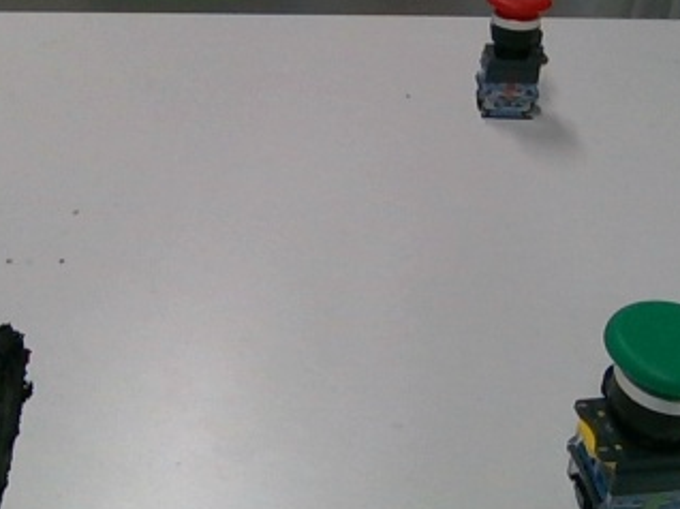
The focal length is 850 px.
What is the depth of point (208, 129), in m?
0.511
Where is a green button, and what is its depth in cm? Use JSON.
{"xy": [674, 351], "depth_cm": 23.7}
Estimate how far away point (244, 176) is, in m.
0.465
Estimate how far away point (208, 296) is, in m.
0.378
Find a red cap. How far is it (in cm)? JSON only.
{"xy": [518, 3], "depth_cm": 48.8}
